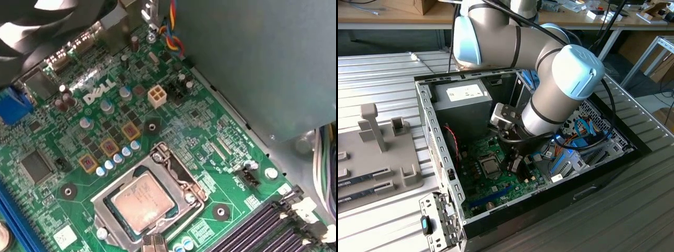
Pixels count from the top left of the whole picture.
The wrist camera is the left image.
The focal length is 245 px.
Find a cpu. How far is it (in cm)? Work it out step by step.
Pixel: (142, 202)
Endpoints: (124, 217), (161, 186)
Size in the image = √((161 - 124)² + (217 - 186)²) = 48 px
Real size ≈ 3.3 cm
Distance = focal length · real size / size in the image = 245 · 3.3 / 48 = 16.8 cm
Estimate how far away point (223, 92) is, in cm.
18.3
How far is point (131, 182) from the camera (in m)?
0.166
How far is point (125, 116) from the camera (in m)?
0.178
